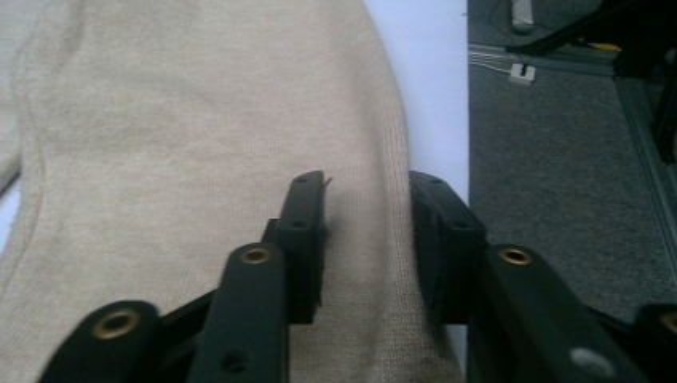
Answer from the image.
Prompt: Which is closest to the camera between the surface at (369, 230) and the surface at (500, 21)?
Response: the surface at (369, 230)

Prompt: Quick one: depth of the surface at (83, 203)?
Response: 100 millimeters

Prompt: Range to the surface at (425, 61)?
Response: 163 millimeters

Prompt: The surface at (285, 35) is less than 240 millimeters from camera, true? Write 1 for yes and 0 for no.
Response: 1

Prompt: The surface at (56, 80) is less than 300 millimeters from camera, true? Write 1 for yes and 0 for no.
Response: 1

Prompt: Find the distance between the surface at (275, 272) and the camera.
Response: 61 millimeters

